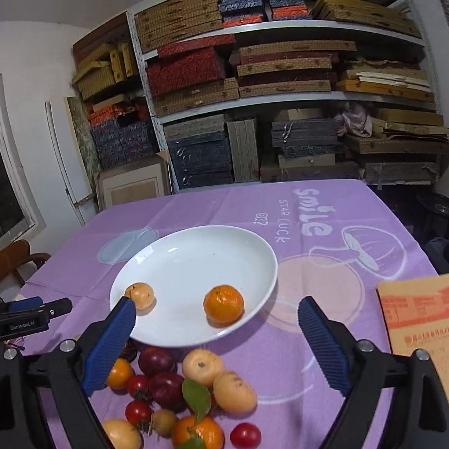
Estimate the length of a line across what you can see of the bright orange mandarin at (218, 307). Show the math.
True size ≈ 4.7 cm
Edges: (205, 312), (243, 299)
Size in the image = sqrt((243 - 205)^2 + (312 - 299)^2) = 40 px
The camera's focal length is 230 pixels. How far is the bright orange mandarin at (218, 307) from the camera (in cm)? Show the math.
Distance from the camera = focal length * true size / size in the image = 230 * 4.7 / 40 = 27.0 cm
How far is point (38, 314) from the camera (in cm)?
15.8
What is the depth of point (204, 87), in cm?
106.9
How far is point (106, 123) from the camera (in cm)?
139.2
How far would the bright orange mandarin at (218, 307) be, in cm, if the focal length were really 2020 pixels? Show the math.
Distance from the camera = focal length * true size / size in the image = 2020 * 4.7 / 40 = 237.3 cm
